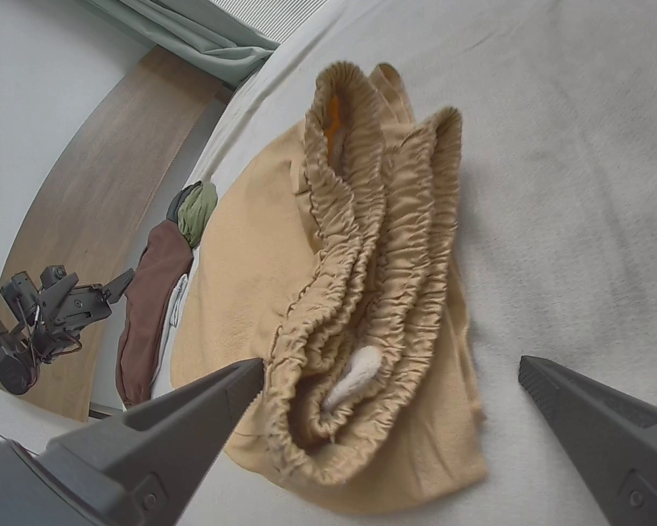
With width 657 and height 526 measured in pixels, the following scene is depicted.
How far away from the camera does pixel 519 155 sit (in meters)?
0.090

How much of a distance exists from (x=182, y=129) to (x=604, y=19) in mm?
1339

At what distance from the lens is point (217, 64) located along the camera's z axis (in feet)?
3.354

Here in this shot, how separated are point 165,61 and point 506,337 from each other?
5.113 feet

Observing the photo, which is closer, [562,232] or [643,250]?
[643,250]

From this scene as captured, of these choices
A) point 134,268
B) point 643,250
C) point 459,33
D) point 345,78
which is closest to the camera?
point 643,250

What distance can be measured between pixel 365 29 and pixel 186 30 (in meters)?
1.127

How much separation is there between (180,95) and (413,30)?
1264mm

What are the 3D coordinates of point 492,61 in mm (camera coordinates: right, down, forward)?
(89, -114, 113)

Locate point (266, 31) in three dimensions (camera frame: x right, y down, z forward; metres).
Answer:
(-0.325, -0.992, 0.988)

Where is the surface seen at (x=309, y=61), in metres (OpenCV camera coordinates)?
(-0.048, -0.352, 0.423)

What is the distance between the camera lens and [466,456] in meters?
0.073

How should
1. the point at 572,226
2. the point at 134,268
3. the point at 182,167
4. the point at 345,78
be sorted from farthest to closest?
the point at 182,167 > the point at 134,268 > the point at 345,78 > the point at 572,226

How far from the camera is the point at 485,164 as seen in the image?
10.3 cm

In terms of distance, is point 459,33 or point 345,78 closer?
point 345,78

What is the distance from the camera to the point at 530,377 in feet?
0.215

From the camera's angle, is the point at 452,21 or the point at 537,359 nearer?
the point at 537,359

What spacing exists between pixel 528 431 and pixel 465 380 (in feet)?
0.088

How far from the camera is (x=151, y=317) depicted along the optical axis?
462 millimetres

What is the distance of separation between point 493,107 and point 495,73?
0.028 metres

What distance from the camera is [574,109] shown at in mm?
73

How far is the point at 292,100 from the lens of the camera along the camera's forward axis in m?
0.380

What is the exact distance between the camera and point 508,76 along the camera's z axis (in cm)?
10.2
